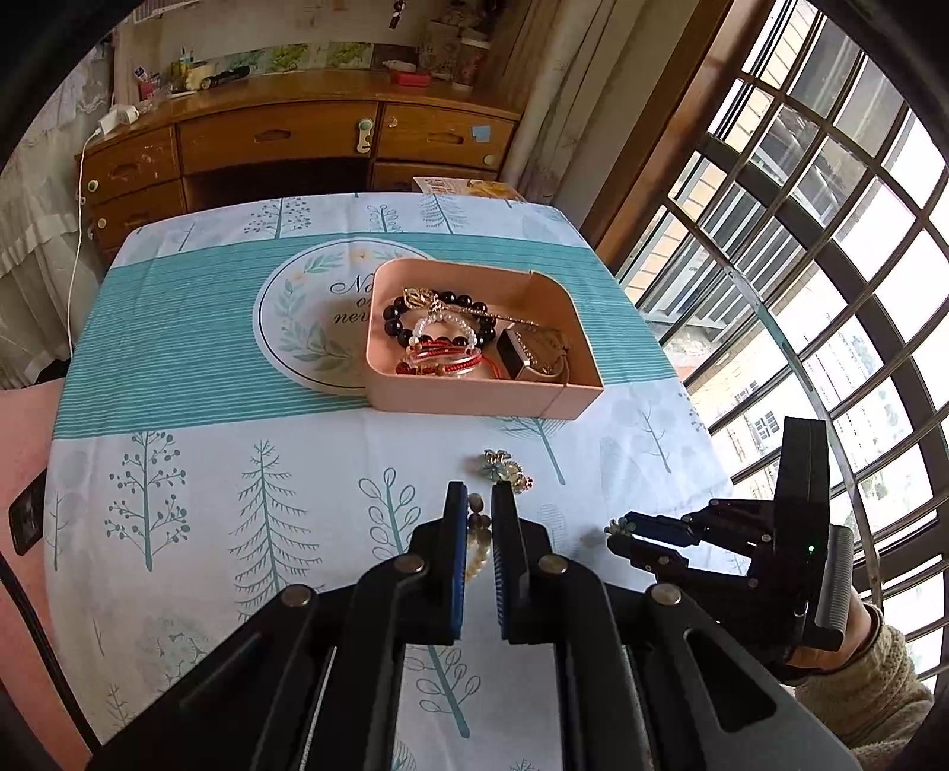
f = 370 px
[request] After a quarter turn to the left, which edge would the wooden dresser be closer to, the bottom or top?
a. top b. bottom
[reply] b
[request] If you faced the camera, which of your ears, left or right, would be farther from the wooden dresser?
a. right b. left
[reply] b
